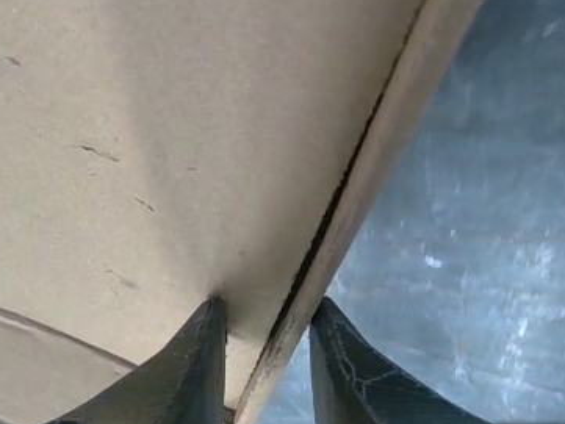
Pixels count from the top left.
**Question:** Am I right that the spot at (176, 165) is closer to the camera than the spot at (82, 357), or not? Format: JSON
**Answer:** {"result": true}

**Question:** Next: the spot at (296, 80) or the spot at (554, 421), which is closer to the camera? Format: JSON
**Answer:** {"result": "spot at (296, 80)"}

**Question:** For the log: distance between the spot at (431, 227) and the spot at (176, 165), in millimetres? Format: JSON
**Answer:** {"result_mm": 91}

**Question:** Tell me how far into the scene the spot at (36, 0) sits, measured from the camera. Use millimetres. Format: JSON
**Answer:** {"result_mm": 106}

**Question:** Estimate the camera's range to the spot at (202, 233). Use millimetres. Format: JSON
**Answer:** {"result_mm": 126}

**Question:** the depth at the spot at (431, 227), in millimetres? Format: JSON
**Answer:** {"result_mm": 180}

